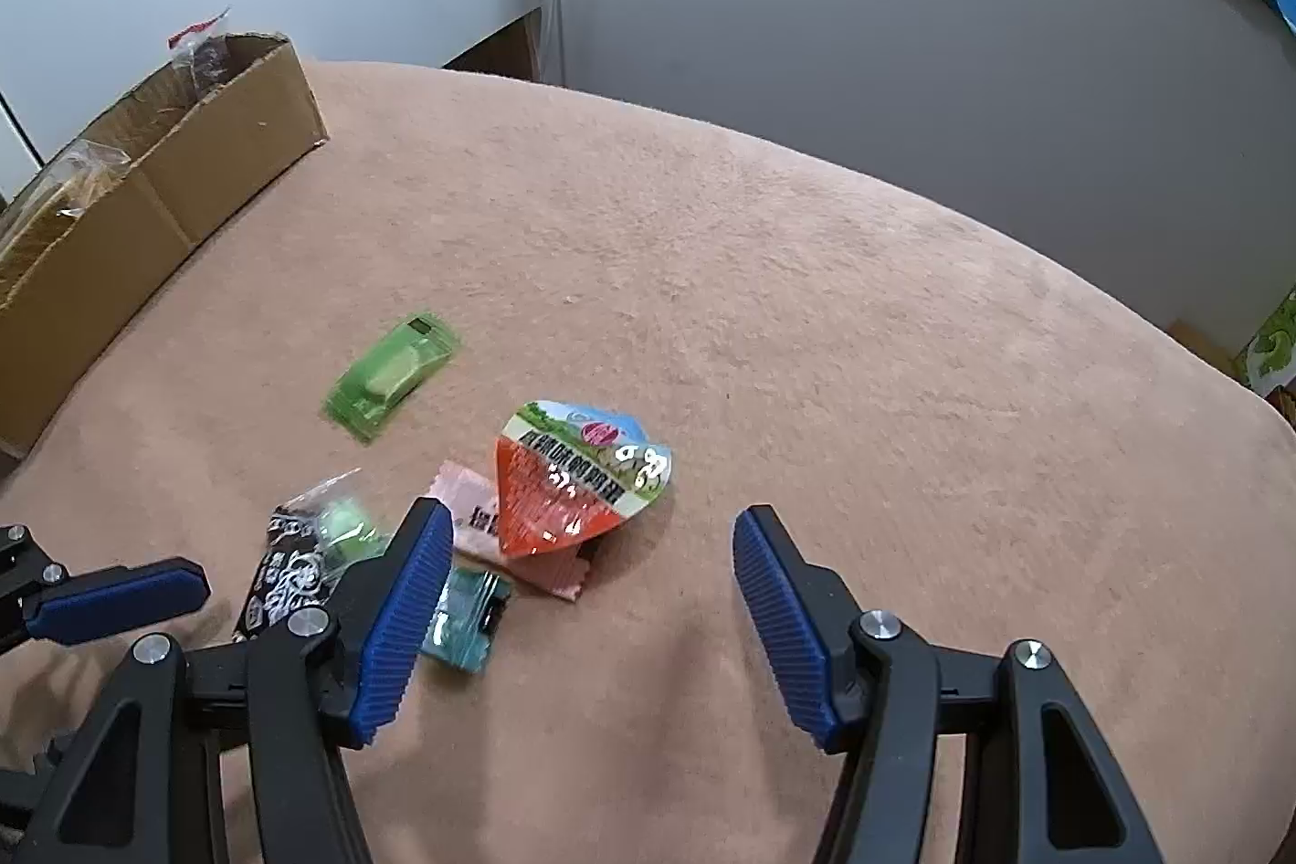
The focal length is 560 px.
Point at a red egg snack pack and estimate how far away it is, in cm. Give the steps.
Position in the image: (574, 469)
Endpoints: (497, 479), (669, 477)
Size in the image = √((669 - 497)² + (479 - 477)²) = 172 px
Actual size ≈ 4.2 cm
Depth = focal length · actual size / size in the image = 560 · 4.2 / 172 = 13.7 cm
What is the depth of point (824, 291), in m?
0.176
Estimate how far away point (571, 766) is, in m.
0.108
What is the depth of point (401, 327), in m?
0.183
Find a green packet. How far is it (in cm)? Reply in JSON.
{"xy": [362, 399], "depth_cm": 16.9}
